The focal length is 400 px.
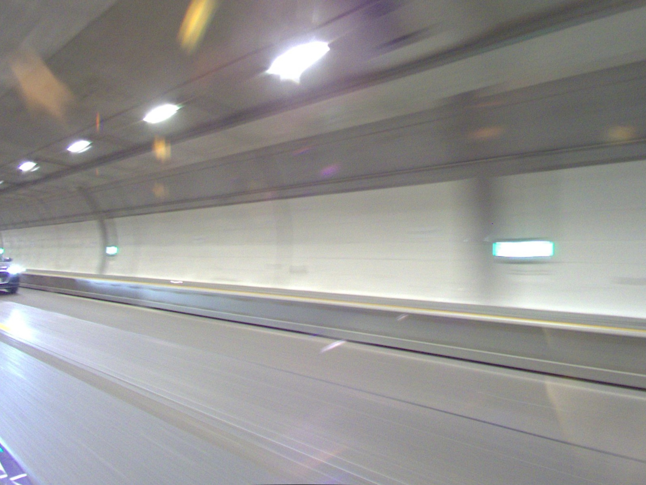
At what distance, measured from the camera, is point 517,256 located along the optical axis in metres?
9.40

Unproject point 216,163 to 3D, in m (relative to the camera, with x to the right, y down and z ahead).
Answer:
(-3.83, -2.76, 14.27)

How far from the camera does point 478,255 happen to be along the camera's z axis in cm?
989

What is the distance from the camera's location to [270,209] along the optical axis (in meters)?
13.9

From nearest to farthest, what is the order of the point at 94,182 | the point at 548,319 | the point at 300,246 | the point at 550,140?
the point at 548,319 < the point at 550,140 < the point at 300,246 < the point at 94,182

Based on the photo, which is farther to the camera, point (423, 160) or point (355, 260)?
point (355, 260)

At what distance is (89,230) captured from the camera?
2264cm

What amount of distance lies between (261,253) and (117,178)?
8840 mm

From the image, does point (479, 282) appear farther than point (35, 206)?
No

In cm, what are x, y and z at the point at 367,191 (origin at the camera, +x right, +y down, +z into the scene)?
(124, -141, 1151)

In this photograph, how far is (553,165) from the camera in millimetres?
8734

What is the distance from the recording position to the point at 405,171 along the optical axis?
10640mm

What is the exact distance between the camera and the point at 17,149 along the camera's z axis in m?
14.3

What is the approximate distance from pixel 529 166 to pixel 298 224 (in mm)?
6919

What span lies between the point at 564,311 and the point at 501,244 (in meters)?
1.87

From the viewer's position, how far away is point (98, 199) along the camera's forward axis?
67.2 ft

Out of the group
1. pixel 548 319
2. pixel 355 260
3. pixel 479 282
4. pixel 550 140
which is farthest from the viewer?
pixel 355 260

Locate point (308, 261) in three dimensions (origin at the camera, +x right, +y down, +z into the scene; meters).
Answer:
(-0.48, 0.59, 13.00)

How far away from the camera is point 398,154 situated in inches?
415

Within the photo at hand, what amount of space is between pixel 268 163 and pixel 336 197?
2.63m

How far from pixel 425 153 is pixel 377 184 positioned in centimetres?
163

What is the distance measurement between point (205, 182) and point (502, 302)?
10997 mm
